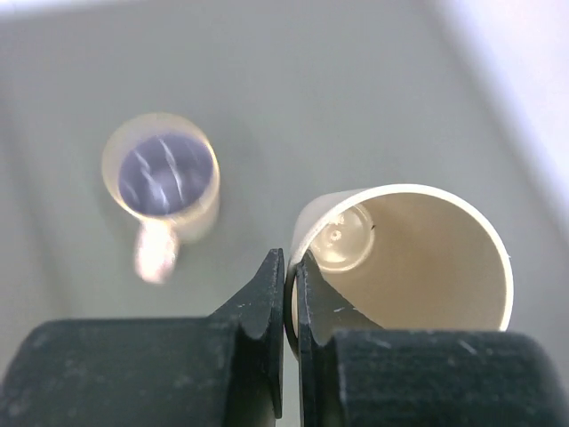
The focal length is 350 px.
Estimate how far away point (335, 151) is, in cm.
48.3
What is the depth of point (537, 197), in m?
0.539
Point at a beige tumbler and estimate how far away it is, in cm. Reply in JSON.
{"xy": [415, 258], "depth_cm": 18.2}
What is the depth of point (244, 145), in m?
0.457
